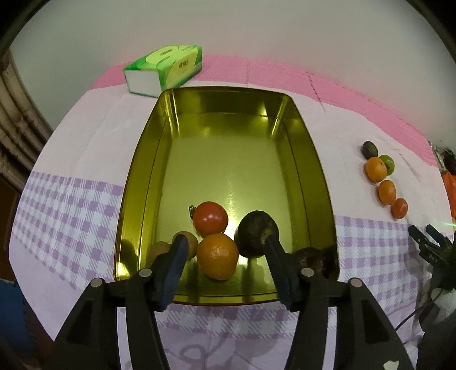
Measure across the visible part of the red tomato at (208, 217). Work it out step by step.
Real size: about 3.0 cm
Opposite edges: (193, 221), (227, 214)
Size in pixels = sqrt((227 - 193)^2 + (221 - 214)^2) = 35 px
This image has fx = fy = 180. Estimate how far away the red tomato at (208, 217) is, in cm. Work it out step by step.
Depth = focal length * real size / size in pixels = 180 * 3.0 / 35 = 15.4 cm
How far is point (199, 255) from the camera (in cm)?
13.2
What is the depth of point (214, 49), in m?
0.34
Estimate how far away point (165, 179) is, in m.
0.19
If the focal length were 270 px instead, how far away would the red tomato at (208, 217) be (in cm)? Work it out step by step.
Depth = focal length * real size / size in pixels = 270 * 3.0 / 35 = 23.1 cm
